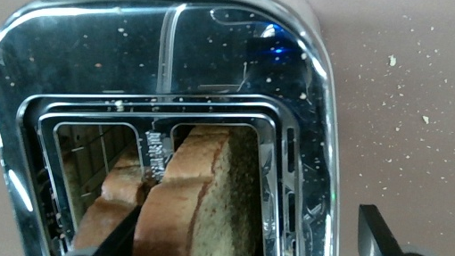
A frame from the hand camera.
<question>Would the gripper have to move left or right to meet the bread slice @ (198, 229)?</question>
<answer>left</answer>
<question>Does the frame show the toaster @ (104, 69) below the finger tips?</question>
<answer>no</answer>
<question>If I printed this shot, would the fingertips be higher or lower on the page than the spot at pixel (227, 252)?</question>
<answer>higher</answer>
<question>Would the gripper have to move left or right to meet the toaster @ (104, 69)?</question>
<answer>left</answer>
